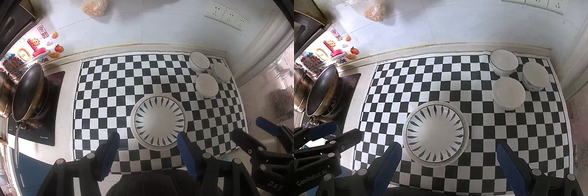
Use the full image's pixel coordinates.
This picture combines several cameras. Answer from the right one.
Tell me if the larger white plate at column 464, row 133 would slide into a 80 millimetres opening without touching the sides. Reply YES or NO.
NO
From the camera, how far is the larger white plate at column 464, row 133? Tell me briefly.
About 353 millimetres from the camera.
